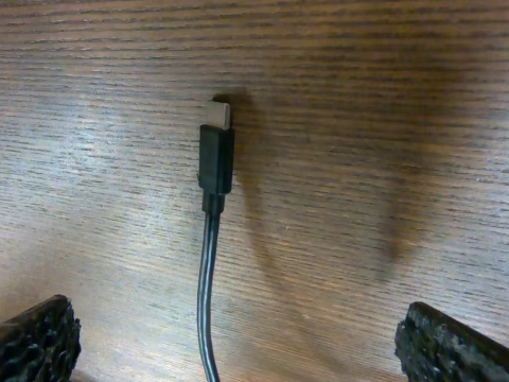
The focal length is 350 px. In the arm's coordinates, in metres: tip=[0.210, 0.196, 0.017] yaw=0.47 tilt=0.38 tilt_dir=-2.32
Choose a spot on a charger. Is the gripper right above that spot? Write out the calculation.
Charger: pixel (205, 287)
Going straight down, the gripper lands at: (270, 252)
Error right in the image ~ -0.017 m
Error up in the image ~ -0.006 m
Image right, in the arm's axes = (cos(yaw), sin(yaw)) = (cos(0.47), sin(0.47)) = (0.892, 0.453)
Image up, in the arm's axes = (-sin(yaw), cos(yaw)) = (-0.453, 0.892)
Move = error right * image right + error up * image up = -0.017 * (0.892, 0.453) + (-0.006) * (-0.453, 0.892) = (-0.012, -0.013) m
New position = tip + move = (0.210, 0.196) + (-0.012, -0.013) = (0.198, 0.183) m
Distance to move = sqrt((-0.012)**2 + (-0.013)**2) = 0.018 m
Lined up (within 0.02 m)? 0.018 < 0.02, so yes
